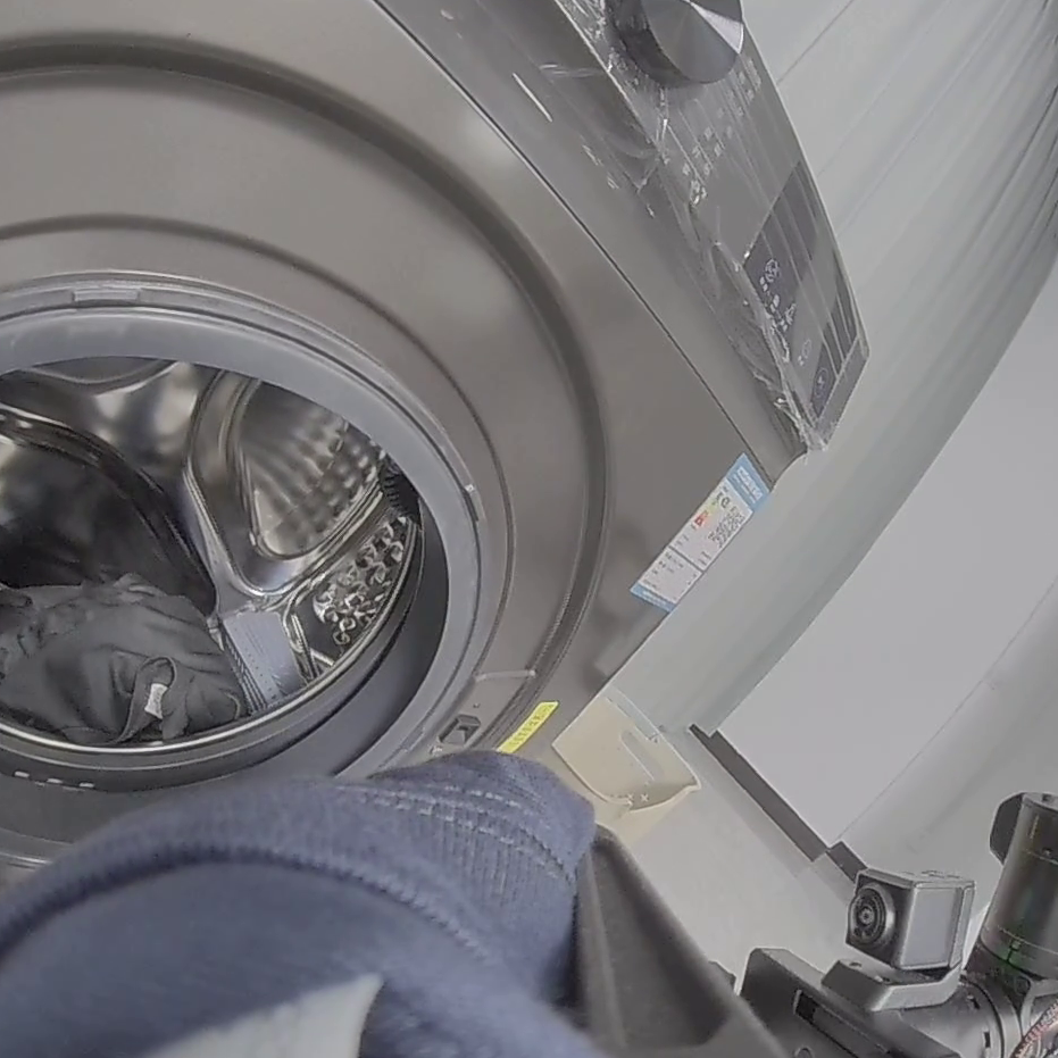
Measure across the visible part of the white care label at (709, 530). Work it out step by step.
Physical size ~ 11.1 cm
Opposite edges: (650, 602), (758, 473)
Apparent size = sqrt((758 - 650)**2 + (602 - 473)**2) = 168 px
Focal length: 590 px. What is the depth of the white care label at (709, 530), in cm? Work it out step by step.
Depth = focal length * physical size / apparent size = 590 * 11.1 / 168 = 39.0 cm
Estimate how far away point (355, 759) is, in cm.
32.7
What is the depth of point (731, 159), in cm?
21.8
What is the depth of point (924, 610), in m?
2.11
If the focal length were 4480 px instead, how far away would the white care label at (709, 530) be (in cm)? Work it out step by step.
Depth = focal length * physical size / apparent size = 4480 * 11.1 / 168 = 296.0 cm
